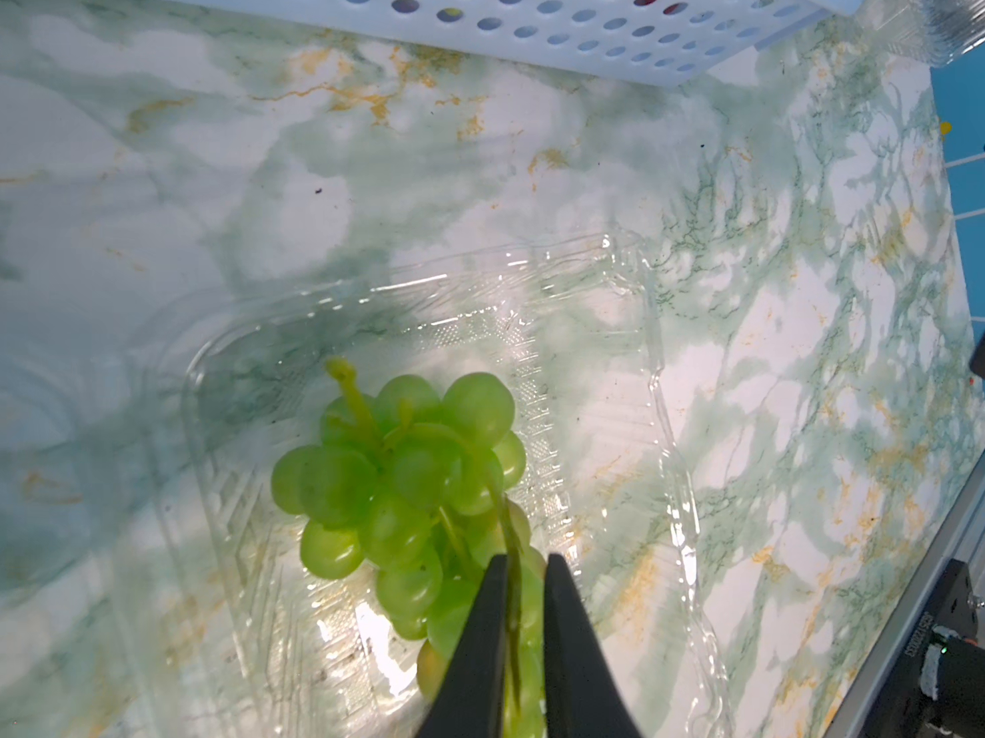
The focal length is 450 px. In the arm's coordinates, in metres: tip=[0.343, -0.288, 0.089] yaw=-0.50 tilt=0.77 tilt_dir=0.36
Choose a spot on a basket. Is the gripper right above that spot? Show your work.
Basket: pixel (632, 14)
Going straight down, the gripper lands at: (451, 530)
Error right in the image ≈ 0.062 m
Error up in the image ≈ 0.160 m
Image right, in the arm's axes = (cos(yaw), sin(yaw)) = (cos(-0.50), sin(-0.50)) = (0.878, -0.479)
Image up, in the arm's axes = (-sin(yaw), cos(yaw)) = (0.479, 0.878)
Move = error right · image right + error up · image up = 0.062 · (0.878, -0.479) + 0.160 · (0.479, 0.878) = (0.131, 0.111) m
Goal = tip + move = (0.343, -0.288) + (0.131, 0.111) = (0.474, -0.177) m
Length of the move = √(0.131² + 0.111²) = 0.172 m
Lined up (within 0.02 m)? 0.172 ≥ 0.02, so no
